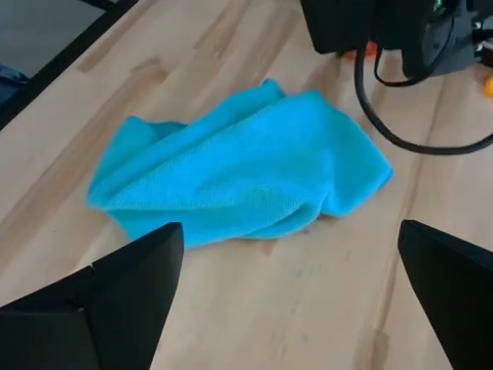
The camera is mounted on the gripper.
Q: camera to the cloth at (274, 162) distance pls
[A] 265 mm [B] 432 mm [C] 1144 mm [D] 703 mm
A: A
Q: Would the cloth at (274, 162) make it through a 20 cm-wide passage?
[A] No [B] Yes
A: B
